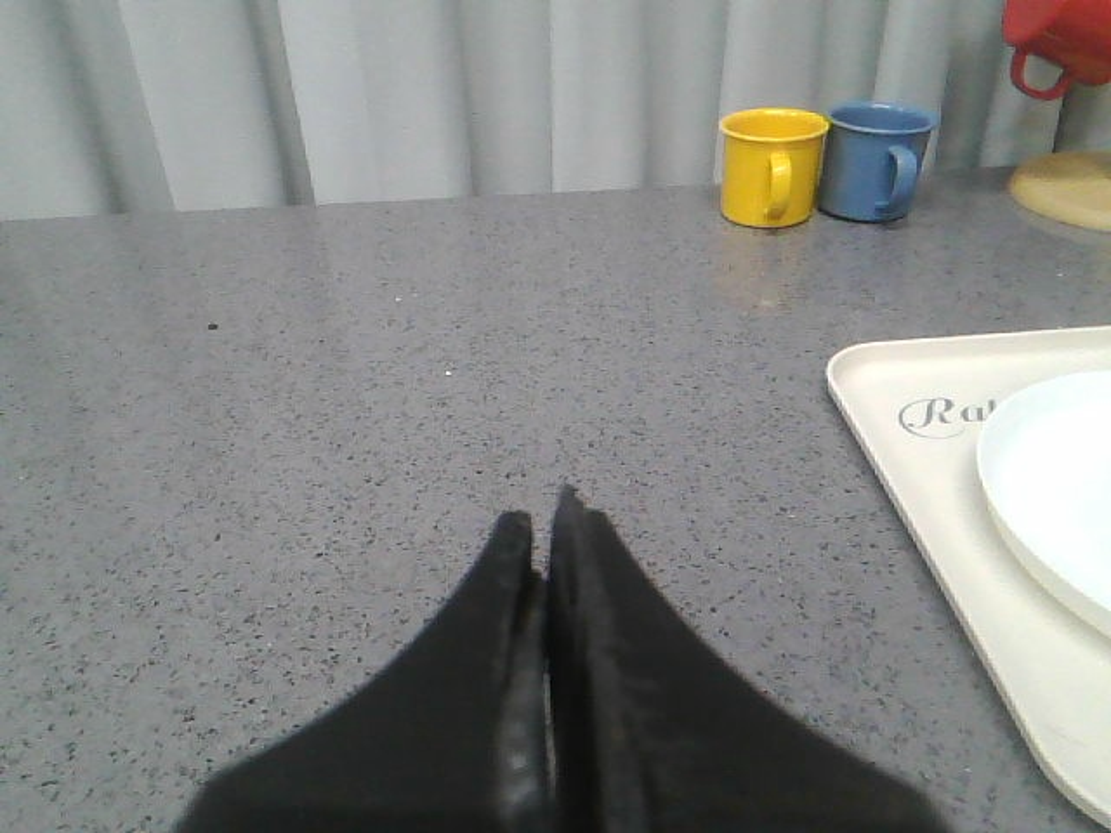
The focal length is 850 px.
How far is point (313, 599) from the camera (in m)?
0.331
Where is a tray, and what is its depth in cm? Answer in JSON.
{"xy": [915, 400], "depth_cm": 42.3}
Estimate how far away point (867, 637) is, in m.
0.304
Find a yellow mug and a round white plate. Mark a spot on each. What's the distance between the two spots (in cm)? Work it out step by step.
Yellow mug: pixel (773, 143), depth: about 58.3 cm
Round white plate: pixel (1044, 452), depth: about 37.4 cm
Gap in the image plane: about 20.3 cm
Depth gap = 58.3 - 37.4 = 20.9 cm
Distance = sqrt(gap in the image plane^2 + depth gap^2) = sqrt(20.3^2 + 20.9^2) = 29.1 cm
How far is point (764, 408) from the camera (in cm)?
42.7
